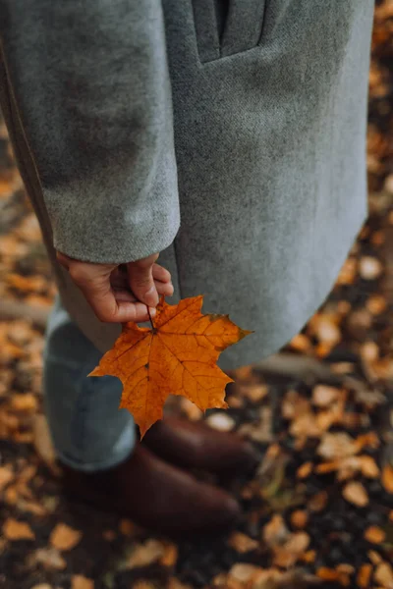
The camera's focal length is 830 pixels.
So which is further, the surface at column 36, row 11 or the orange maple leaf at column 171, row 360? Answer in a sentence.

When the surface at column 36, row 11 and the orange maple leaf at column 171, row 360 are compared by camera distance, the farther is the orange maple leaf at column 171, row 360.

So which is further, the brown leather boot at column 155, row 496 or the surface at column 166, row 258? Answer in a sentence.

When the brown leather boot at column 155, row 496 and the surface at column 166, row 258 are compared by camera distance, the farther is the brown leather boot at column 155, row 496.

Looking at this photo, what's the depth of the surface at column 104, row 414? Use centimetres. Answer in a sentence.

Measured from the camera, the surface at column 104, row 414 is 99.8 cm away.

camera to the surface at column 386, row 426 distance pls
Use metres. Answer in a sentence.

From where the picture was taken, the surface at column 386, row 426 is about 1.284 m away.

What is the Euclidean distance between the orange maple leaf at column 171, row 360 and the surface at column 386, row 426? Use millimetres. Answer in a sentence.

The distance of the orange maple leaf at column 171, row 360 from the surface at column 386, row 426 is about 643 mm.

